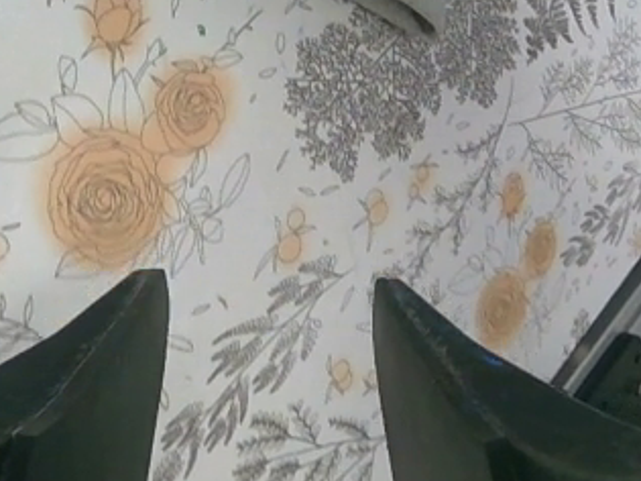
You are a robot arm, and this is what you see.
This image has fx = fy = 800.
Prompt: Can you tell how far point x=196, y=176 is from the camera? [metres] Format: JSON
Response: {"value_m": 0.266}

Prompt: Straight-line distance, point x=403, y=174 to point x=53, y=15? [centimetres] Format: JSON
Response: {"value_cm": 16.2}

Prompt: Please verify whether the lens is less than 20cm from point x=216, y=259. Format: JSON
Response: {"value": false}

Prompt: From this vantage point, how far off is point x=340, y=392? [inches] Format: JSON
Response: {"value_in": 12.9}

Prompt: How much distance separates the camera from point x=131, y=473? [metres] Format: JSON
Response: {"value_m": 0.116}

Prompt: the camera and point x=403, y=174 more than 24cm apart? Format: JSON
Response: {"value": true}

